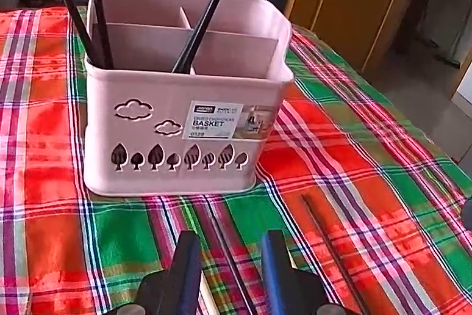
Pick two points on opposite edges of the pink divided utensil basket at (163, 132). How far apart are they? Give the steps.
Real size ≈ 13.4 cm
Opposite edges: (87, 88), (284, 89)
Apparent size = √((284 − 87)² + (89 − 88)²) = 197 px
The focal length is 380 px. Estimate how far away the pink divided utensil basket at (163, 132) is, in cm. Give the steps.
Distance from the camera = focal length × real size ÷ apparent size = 380 × 13.4 ÷ 197 = 25.8 cm
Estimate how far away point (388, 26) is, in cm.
180.2
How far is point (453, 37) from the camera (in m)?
3.427
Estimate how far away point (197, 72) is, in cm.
28.5
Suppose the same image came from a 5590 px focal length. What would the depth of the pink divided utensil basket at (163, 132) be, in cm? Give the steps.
Distance from the camera = focal length × real size ÷ apparent size = 5590 × 13.4 ÷ 197 = 380.2 cm
